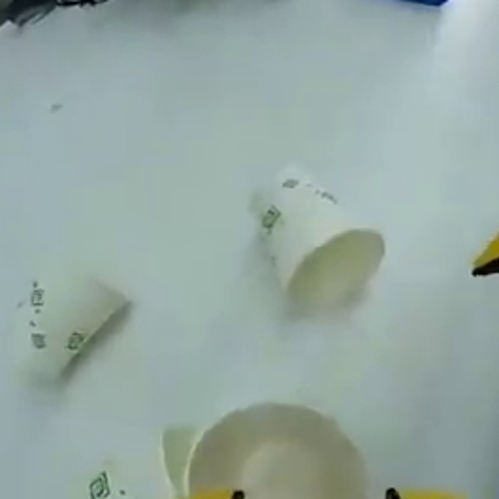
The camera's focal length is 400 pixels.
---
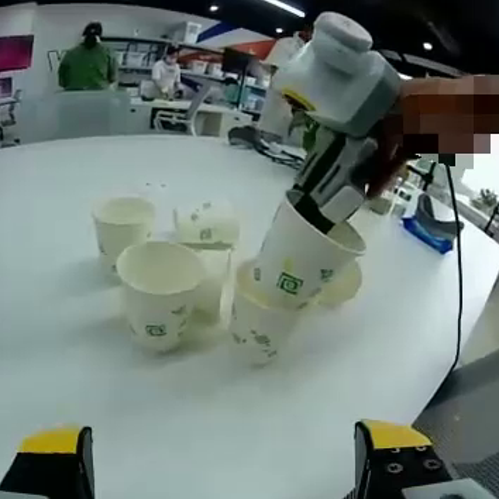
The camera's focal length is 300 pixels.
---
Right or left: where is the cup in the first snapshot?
right
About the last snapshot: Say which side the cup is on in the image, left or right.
left
